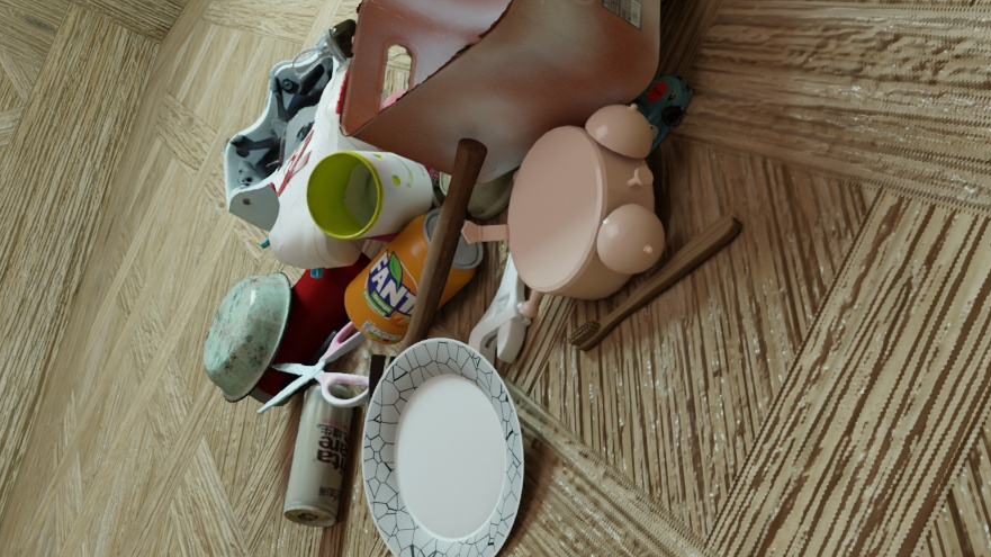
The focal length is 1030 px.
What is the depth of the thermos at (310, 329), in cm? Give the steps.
Opposite edges: (367, 258), (250, 395)
Actual span parallel to the image plane ≈ 20.8 cm
Span in the image = √((367 − 250)² + (395 − 258)²) = 180 px
Distance = focal length × actual span / span in the image = 1030 × 20.8 / 180 = 119.0 cm
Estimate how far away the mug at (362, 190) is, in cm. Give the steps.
Opposite edges: (306, 195), (434, 195)
Actual span parallel to the image plane ≈ 12.3 cm
Span in the image = 434 − 306 = 128 px
Distance = focal length × actual span / span in the image = 1030 × 12.3 / 128 = 99.0 cm
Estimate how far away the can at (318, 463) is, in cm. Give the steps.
Opposite edges: (319, 386), (295, 522)
Actual span parallel to the image plane ≈ 14.1 cm
Span in the image = √((319 − 295)² + (522 − 386)²) = 138 px
Distance = focal length × actual span / span in the image = 1030 × 14.1 / 138 = 105.2 cm
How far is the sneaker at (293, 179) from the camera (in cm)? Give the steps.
Opposite edges: (339, 67), (308, 269)
Actual span parallel to the image plane ≈ 21.5 cm
Span in the image = √((339 − 308)² + (269 − 67)²) = 204 px
Distance = focal length × actual span / span in the image = 1030 × 21.5 / 204 = 108.6 cm
